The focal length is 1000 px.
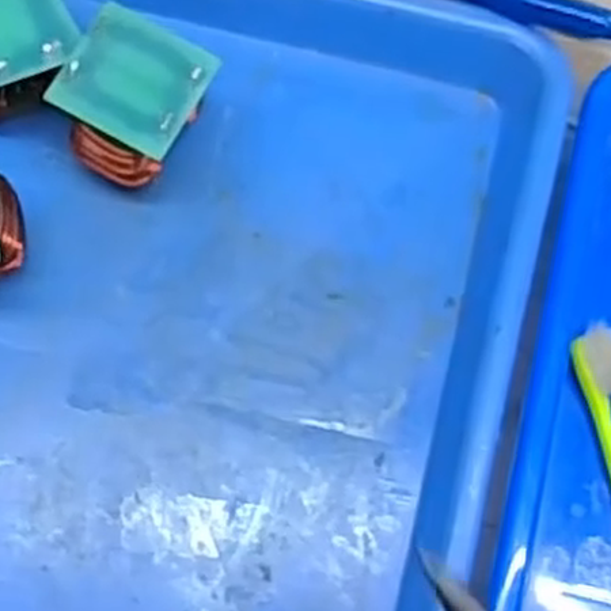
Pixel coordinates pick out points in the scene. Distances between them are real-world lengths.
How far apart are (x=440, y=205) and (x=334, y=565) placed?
5.73 inches

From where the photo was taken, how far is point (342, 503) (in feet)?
1.183

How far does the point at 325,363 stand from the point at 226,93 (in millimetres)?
114

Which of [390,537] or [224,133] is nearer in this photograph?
[390,537]

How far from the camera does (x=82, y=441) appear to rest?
357 millimetres

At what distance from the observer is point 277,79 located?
0.407 m

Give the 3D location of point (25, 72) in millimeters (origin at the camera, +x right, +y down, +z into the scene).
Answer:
(-98, -80, 354)

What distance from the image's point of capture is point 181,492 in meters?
0.356

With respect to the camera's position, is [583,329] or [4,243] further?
[583,329]

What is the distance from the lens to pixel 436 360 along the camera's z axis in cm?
38.0

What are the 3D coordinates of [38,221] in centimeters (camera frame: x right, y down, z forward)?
(-10.1, -3.1, 38.0)

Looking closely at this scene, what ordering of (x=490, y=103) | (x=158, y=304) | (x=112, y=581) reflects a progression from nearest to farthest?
(x=112, y=581) → (x=158, y=304) → (x=490, y=103)

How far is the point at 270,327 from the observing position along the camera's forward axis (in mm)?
380

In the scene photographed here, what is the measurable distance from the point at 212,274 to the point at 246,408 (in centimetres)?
5.3

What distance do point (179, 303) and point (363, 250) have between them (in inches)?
2.88

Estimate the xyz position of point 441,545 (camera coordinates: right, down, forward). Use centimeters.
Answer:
(4.7, 8.2, 33.9)

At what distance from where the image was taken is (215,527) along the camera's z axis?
0.354m

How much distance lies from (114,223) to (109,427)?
8.0 cm

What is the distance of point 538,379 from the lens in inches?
14.25

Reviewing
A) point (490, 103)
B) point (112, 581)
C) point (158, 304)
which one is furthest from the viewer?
point (490, 103)

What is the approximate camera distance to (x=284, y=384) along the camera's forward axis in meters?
0.374

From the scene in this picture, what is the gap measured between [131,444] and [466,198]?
161 mm

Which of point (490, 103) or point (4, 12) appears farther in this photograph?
point (490, 103)
